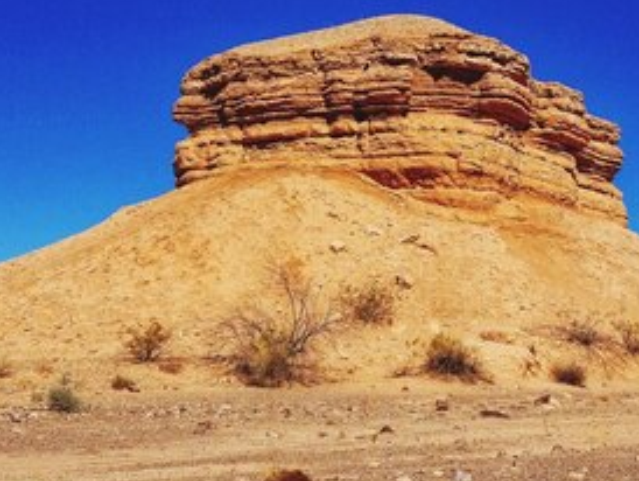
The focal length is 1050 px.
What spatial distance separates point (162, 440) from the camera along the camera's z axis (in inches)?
488

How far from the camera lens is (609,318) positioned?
999 inches

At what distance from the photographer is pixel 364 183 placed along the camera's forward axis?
2934 centimetres

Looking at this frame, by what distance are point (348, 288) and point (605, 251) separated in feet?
28.5

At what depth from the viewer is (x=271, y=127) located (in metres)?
30.8

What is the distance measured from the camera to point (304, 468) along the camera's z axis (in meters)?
10.1

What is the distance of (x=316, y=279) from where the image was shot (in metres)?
25.3

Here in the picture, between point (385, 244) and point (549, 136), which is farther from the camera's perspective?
point (549, 136)

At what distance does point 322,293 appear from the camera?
81.3ft

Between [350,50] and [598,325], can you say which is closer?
[598,325]

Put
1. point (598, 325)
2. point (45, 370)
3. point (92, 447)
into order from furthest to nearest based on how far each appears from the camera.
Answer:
1. point (598, 325)
2. point (45, 370)
3. point (92, 447)

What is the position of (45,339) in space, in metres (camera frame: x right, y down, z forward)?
(-5.97, 2.16, 23.81)

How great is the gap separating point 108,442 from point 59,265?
1731 centimetres

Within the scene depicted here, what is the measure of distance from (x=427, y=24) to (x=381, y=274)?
1044 centimetres

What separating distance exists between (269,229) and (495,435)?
603 inches

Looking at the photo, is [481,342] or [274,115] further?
[274,115]

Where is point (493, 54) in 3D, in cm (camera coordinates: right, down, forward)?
(512, -546, 3028)

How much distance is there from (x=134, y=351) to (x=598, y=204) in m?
17.4

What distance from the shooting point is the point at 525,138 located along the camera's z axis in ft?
104

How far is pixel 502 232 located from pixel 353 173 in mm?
4546

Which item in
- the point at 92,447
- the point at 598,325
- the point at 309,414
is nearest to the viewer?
the point at 92,447

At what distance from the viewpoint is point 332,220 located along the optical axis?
89.7 feet

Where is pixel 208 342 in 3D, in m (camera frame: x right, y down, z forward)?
(-2.33, 2.15, 22.81)
